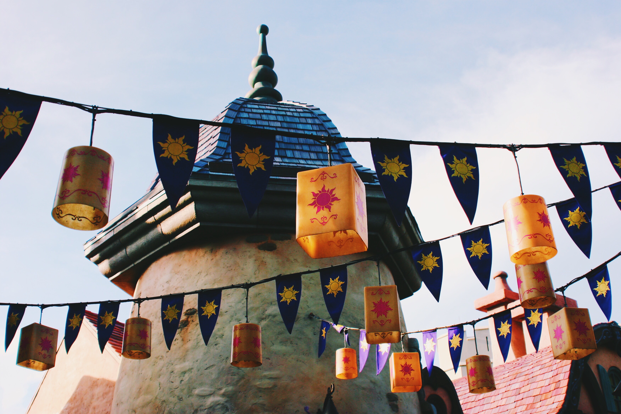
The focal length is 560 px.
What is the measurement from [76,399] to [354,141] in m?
7.31

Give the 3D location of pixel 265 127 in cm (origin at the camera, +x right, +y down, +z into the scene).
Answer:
(-60, -106, 744)

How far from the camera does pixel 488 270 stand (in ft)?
15.5

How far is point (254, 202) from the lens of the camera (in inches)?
129

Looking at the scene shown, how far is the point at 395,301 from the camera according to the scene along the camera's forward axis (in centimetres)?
476

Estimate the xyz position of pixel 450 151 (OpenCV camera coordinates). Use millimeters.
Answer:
(942, -370, 3756)

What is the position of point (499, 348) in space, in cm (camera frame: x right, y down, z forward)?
(208, 155, 612)

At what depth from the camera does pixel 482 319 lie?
566 cm

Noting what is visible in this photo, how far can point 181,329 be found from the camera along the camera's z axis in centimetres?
579

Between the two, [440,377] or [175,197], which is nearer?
[175,197]

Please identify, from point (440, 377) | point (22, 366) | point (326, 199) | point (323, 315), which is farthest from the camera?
point (440, 377)

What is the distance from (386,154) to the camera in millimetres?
3584

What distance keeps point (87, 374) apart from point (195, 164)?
4.58m

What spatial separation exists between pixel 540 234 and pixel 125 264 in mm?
4912

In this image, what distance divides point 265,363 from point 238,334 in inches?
29.5

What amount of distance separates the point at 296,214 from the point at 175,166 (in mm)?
771

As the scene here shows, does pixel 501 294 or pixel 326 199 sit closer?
pixel 326 199

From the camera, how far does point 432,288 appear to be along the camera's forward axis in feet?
16.5

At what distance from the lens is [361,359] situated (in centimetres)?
582

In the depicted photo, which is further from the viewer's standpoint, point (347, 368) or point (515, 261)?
point (347, 368)

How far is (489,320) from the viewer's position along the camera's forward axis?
9773 millimetres

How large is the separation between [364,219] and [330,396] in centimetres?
265

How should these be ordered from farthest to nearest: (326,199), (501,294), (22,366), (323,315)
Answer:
(501,294)
(323,315)
(22,366)
(326,199)
